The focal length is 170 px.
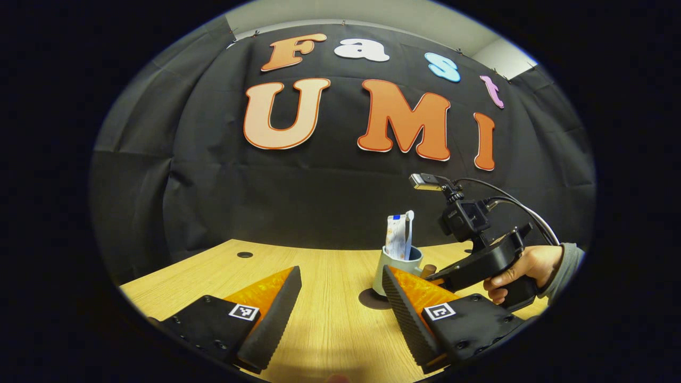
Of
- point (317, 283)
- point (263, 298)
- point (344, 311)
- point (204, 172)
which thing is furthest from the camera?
point (204, 172)

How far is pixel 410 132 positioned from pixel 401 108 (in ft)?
0.356

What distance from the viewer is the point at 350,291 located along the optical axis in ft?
1.271

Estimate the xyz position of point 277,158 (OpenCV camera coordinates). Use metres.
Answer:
(-0.210, -0.144, 0.536)

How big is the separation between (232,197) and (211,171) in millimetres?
145

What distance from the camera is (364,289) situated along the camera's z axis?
398 mm

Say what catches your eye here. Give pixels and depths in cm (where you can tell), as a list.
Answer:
- upright toothpaste tube (395, 236)
- dark round coaster (372, 299): 33.9 cm
- wooden desktop (319, 318): 26.6 cm
- pale blue cup (403, 265)

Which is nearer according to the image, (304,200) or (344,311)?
(344,311)

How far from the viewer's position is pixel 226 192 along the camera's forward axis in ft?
1.806

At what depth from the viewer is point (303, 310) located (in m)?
0.291

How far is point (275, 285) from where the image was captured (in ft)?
0.315

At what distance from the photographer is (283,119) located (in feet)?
1.661

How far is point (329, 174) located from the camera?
560mm

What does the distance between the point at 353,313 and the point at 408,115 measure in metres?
0.703

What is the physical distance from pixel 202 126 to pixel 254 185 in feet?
1.210

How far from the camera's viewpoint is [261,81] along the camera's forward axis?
470mm

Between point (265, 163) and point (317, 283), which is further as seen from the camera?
point (265, 163)

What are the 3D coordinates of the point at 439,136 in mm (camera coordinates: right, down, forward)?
(387, -261, 542)
